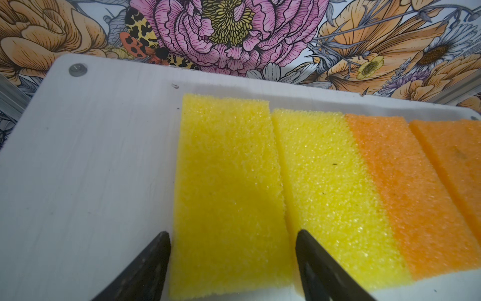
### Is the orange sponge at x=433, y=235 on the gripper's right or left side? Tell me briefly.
Right.

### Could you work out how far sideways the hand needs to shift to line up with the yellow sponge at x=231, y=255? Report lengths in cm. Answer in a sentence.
My estimate is 0.1 centimeters left.

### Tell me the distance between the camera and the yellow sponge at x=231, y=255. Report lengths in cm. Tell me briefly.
Looks like 8.7 centimeters.

